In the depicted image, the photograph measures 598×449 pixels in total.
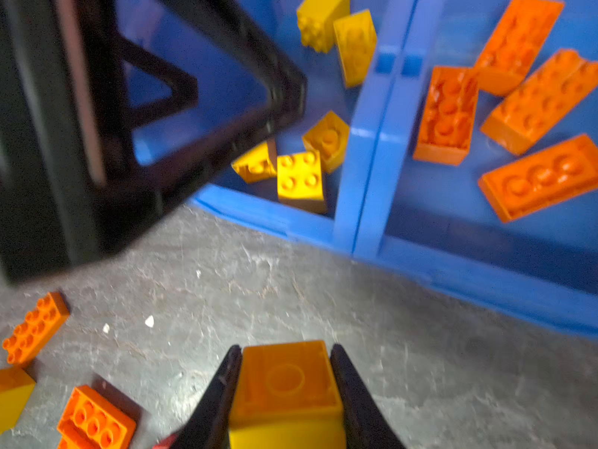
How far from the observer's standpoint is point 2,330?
0.823 feet

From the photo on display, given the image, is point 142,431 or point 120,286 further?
point 120,286

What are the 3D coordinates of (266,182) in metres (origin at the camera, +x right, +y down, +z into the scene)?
(-0.030, -0.035, 0.224)

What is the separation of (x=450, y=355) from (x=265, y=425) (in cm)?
15.2

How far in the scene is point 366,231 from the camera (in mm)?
130

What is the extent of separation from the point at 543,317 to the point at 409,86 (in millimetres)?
126

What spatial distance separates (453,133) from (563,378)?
15.1cm

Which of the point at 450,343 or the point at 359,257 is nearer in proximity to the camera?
the point at 359,257

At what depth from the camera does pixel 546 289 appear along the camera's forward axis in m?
0.123

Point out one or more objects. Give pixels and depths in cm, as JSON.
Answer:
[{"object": "yellow brick", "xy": [286, 388], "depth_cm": 7.5}]

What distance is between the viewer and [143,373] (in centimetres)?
20.9

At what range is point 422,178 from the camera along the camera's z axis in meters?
0.196

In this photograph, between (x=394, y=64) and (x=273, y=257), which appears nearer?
(x=394, y=64)

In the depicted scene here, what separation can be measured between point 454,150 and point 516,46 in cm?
8.8

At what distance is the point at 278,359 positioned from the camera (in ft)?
0.272

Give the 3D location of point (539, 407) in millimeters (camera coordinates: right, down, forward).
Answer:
(139, 99, 159)

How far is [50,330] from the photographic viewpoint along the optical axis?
231 millimetres

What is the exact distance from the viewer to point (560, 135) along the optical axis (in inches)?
7.32
